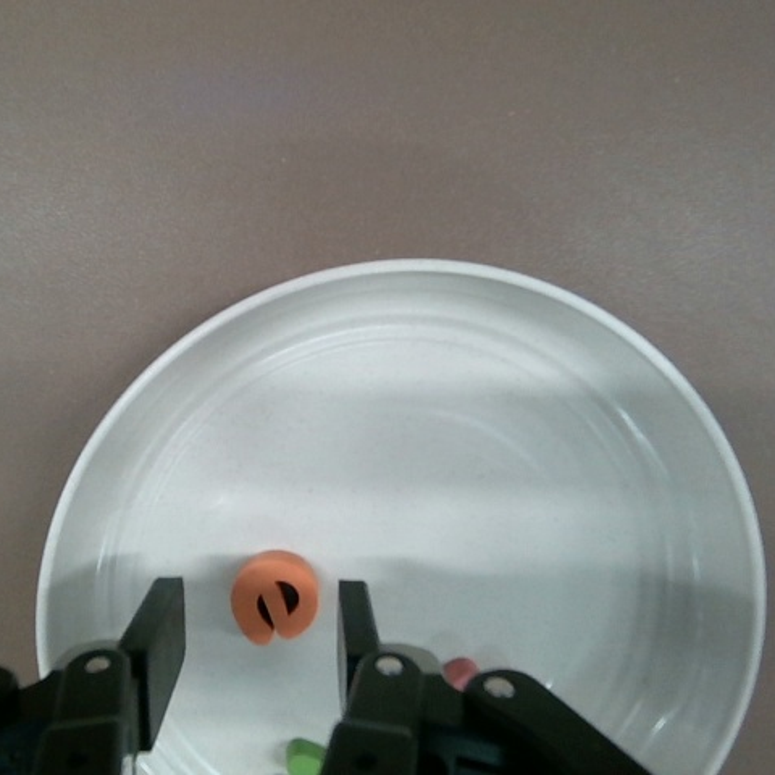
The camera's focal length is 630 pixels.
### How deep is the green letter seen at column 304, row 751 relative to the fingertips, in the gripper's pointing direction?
2.0 centimeters

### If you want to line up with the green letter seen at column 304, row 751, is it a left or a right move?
Right

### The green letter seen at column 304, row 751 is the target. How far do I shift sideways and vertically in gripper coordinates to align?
Right by 1.1 centimeters / down by 5.4 centimeters

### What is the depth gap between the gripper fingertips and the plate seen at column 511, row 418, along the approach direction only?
2.4 centimeters

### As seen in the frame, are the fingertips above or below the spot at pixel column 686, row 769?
Above

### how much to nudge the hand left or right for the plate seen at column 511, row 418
Right by 7.2 centimeters

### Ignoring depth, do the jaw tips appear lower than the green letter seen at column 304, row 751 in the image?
No

